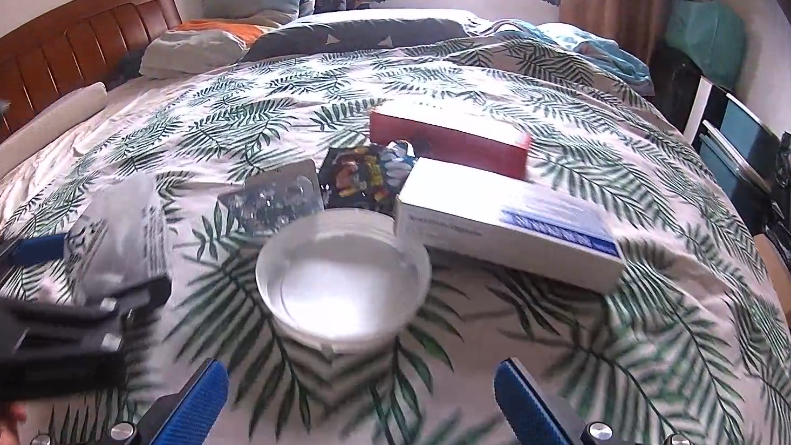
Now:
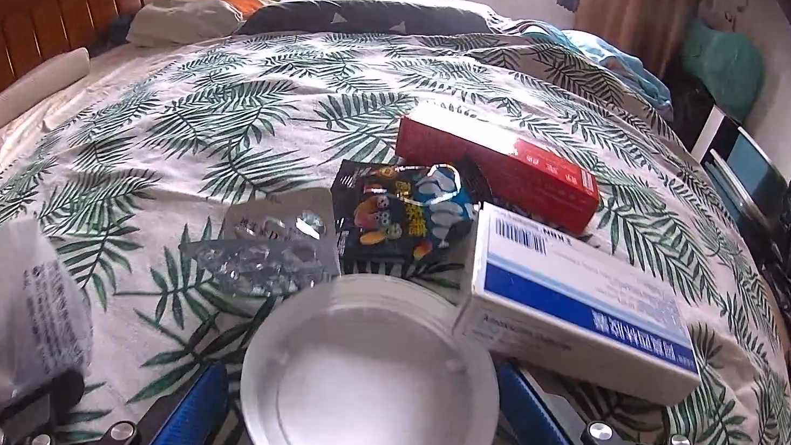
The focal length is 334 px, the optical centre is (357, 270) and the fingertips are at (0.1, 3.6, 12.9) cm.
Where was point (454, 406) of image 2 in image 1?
[403, 287]
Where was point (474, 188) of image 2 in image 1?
[423, 153]
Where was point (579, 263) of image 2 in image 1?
[495, 186]
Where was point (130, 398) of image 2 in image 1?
[177, 306]
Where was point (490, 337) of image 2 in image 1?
[419, 233]
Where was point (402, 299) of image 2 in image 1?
[365, 223]
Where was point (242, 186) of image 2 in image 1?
[257, 173]
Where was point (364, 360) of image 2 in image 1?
[342, 266]
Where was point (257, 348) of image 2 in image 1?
[266, 255]
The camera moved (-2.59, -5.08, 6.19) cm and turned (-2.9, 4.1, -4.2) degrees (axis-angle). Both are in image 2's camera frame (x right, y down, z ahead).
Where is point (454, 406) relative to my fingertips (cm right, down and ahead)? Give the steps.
Match in image 1: (403, 287)
Lens distortion: too large to triangulate
Depth ≈ 11.6 cm
Right of the camera ≈ 3.7 cm
Down from the camera ≈ 5.2 cm
From the fingertips = (right, down, depth) − fingertips = (3.7, 5.2, 11.6) − (0.1, 3.6, 12.9) = (3.6, 1.6, -1.3) cm
Would closing now pinch that exact spot? maybe
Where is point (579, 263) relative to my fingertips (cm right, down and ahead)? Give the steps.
Match in image 1: (495, 186)
Lens distortion: too large to triangulate
Depth ≈ 12.3 cm
Right of the camera ≈ 9.8 cm
Down from the camera ≈ -0.3 cm
From the fingertips = (right, down, depth) − fingertips = (9.8, -0.3, 12.3) − (0.1, 3.6, 12.9) = (9.7, -3.9, -0.6) cm
Would closing now pinch that exact spot? no
